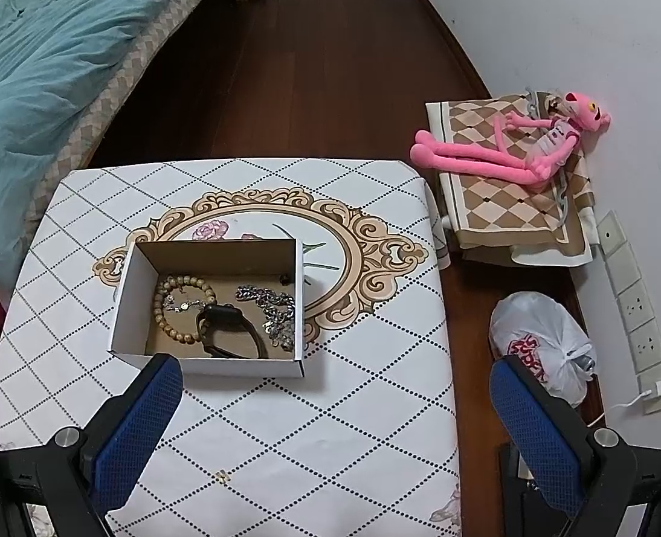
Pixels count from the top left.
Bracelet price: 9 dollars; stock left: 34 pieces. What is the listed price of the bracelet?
9 dollars
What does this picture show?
A gripper reaches over a table with a patterned white cloth and an open box of jewelry, with a bed on one side and a pink plush toy and a white plastic bag on the other.
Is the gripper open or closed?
The gripper is open.
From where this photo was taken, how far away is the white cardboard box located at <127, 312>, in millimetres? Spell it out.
Three hundred twenty-nine millimetres.
